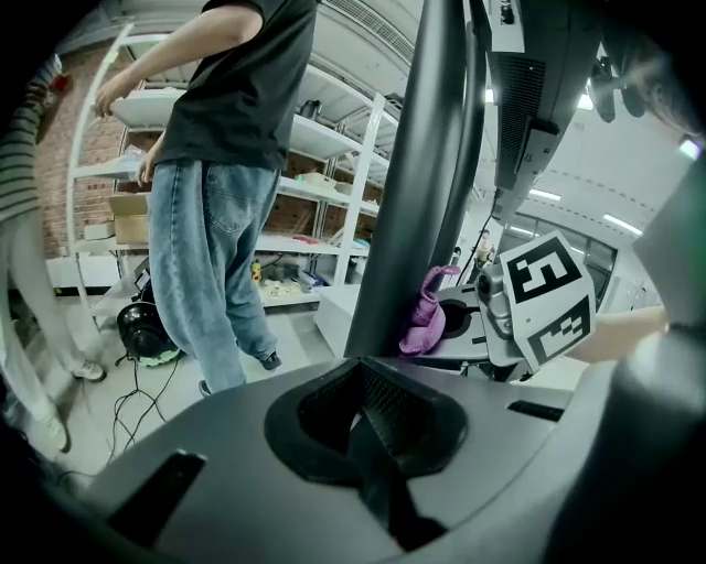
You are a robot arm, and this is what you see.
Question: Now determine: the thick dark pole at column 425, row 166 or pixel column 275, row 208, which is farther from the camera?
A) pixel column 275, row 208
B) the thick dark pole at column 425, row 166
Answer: A

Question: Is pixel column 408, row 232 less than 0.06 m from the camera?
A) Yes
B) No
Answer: B

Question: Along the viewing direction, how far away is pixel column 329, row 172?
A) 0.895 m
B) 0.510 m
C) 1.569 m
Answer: C

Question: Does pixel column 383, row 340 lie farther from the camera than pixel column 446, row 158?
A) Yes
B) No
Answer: A

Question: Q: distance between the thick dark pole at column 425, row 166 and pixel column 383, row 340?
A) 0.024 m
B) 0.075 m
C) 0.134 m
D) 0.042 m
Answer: C

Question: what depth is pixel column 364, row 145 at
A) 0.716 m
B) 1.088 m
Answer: B

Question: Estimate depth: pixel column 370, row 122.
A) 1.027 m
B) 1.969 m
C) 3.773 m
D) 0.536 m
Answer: A

